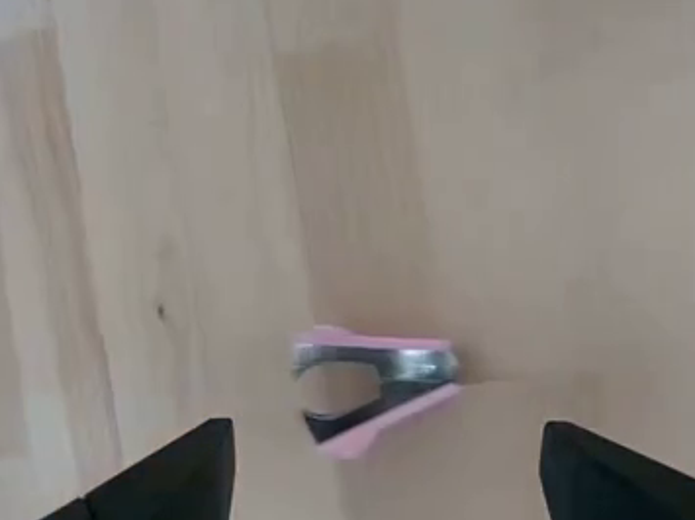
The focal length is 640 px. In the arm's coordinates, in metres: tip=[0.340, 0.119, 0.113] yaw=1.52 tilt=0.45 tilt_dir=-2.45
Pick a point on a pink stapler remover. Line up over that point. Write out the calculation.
Pink stapler remover: pixel (412, 362)
Spot straight below the gripper: (474, 380)
Error right in the picture ≈ -0.020 m
Error up in the picture ≈ 0.006 m
Picture right, in the arm's axes = (cos(yaw), sin(yaw)) = (cos(1.52), sin(1.52)) = (0.051, 0.999)
Picture up, in the arm's axes = (-sin(yaw), cos(yaw)) = (-0.999, 0.051)
Move = error right * picture right + error up * picture up = -0.020 * (0.051, 0.999) + 0.006 * (-0.999, 0.051) = (-0.007, -0.020) m
New position = tip + move = (0.340, 0.119) + (-0.007, -0.020) = (0.333, 0.099) m
Distance to move = sqrt((-0.007)^2 + (-0.020)^2) = 0.021 m
Lined up to begin with (within 0.02 m)? 0.021 >= 0.02, so no
